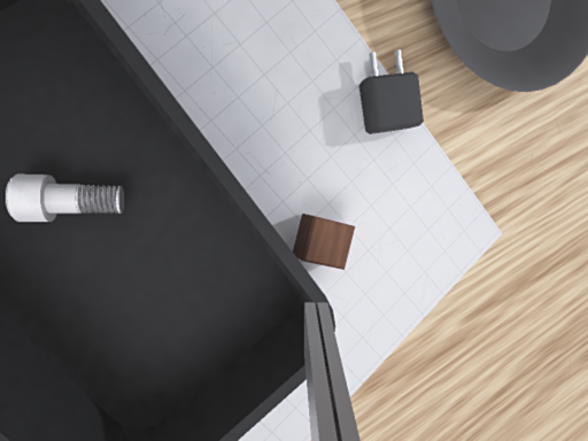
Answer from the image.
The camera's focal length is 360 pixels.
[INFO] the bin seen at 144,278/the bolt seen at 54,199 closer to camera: the bolt
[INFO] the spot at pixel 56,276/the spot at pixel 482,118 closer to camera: the spot at pixel 56,276
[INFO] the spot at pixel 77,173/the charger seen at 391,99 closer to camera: the spot at pixel 77,173
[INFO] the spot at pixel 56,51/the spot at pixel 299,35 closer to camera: the spot at pixel 56,51
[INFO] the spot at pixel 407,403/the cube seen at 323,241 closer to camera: the cube seen at 323,241
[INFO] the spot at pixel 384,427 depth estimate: 27 cm
